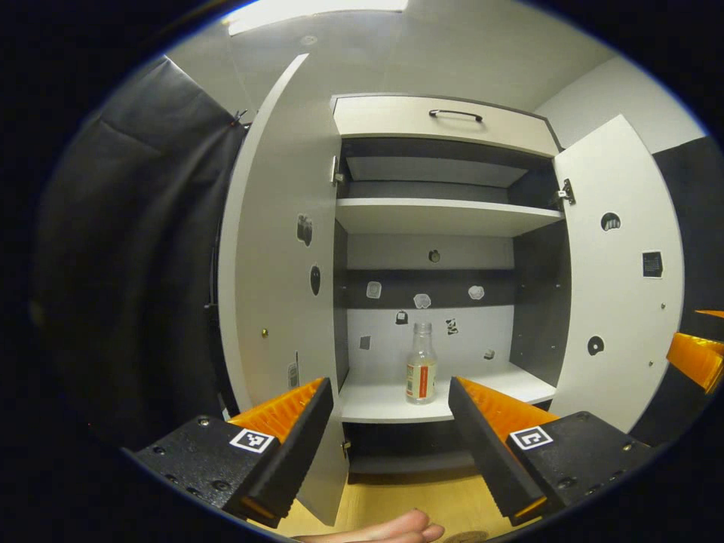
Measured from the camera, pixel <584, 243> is 30.2 centimeters away.
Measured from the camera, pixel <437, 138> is 39.1 centimeters away.
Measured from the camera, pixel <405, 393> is 48.0 centimeters away.
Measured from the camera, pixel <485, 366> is 59.2 centimeters away.
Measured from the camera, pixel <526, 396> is 36.5 centimeters away.
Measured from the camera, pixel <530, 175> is 47.1 centimeters away.
